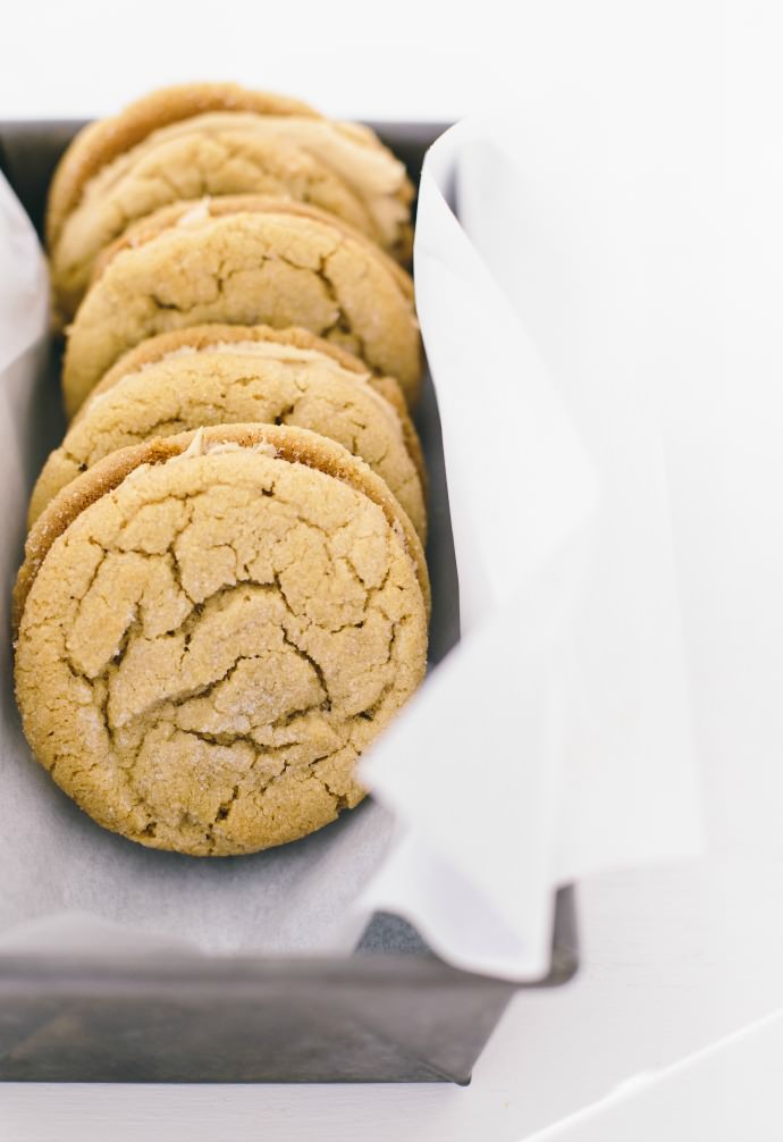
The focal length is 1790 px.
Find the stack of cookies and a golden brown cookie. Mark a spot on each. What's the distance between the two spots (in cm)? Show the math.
Stack of cookies: pixel (225, 472), depth ≈ 33.2 cm
Golden brown cookie: pixel (218, 635), depth ≈ 33.2 cm
Offset across the image ≈ 3.0 cm
Depth offset = 33.2 - 33.2 = 0.0 cm
Distance = √(offset across the image² + depth offset²) = √(3.0² + 0.0²) = 3.0 cm
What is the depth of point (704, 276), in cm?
46.5
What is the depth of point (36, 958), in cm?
28.9
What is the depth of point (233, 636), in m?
0.333
